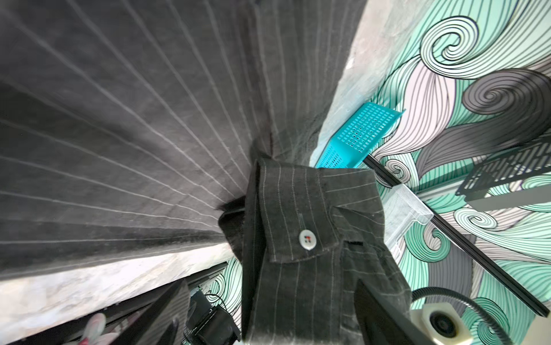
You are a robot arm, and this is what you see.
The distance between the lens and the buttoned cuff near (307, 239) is 5.3 inches.
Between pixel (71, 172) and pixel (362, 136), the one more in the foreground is pixel (71, 172).
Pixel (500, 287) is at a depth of 29.3 inches.
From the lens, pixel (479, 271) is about 30.1 inches away.
